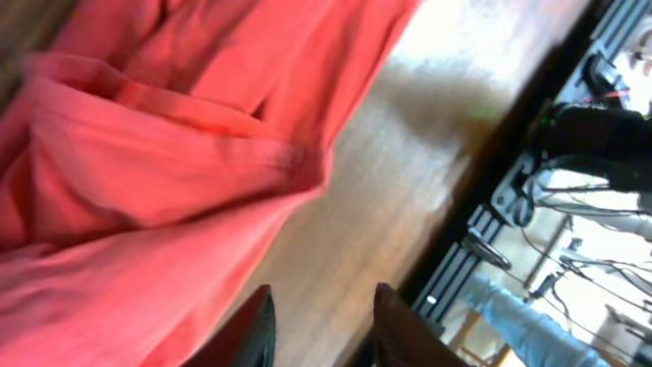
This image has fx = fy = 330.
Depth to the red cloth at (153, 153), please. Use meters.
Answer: Around 0.197 m.
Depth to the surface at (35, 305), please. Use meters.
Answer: Around 0.187 m.
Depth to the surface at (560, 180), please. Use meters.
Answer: Around 0.348 m.
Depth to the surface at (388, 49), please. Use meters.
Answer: Around 0.247 m.
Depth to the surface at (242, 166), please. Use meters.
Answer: Around 0.227 m.
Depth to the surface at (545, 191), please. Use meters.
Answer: Around 0.349 m.
